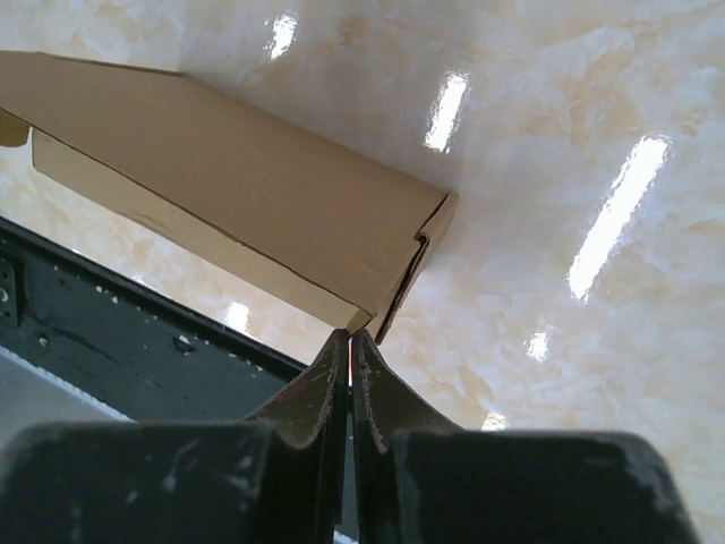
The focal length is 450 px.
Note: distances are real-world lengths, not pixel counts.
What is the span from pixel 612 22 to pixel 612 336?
153 millimetres

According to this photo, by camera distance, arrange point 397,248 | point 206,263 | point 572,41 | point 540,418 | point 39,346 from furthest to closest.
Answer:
point 39,346 > point 206,263 > point 540,418 > point 572,41 > point 397,248

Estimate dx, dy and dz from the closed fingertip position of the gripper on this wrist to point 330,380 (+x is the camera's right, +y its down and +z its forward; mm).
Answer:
(-3, 3, -52)

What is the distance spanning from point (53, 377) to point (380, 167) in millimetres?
374

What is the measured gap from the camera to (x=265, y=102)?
25.5 centimetres

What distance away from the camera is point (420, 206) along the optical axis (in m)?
0.20

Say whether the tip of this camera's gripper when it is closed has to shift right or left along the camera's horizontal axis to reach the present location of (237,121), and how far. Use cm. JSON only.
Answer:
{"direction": "left", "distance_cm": 5.8}

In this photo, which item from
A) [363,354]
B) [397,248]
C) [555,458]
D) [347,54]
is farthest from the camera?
[347,54]

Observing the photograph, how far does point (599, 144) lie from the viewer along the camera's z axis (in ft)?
0.69

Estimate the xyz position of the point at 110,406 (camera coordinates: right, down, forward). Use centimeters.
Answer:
(-22.5, 11.6, 39.2)

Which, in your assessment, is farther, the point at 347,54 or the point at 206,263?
the point at 206,263

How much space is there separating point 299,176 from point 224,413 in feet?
0.79

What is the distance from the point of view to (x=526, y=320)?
9.87 inches

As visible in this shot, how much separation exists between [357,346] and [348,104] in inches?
6.40

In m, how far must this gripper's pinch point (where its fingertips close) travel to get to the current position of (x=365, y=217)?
0.05

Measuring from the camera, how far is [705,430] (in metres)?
0.24

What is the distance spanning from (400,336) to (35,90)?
21.5 cm

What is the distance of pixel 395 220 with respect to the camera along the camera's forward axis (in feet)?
0.57

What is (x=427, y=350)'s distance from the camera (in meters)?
0.28

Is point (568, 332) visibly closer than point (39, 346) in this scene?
Yes

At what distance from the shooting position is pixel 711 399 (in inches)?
9.18

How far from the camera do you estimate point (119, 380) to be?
37.7cm

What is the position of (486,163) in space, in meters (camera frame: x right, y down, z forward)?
(0.064, -0.058, 0.228)

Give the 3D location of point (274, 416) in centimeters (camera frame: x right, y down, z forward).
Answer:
(-1.5, 2.5, 7.7)

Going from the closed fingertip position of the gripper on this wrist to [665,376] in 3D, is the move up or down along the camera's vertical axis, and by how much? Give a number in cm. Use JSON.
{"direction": "down", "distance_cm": 3.4}

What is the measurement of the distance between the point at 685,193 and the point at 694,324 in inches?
2.69
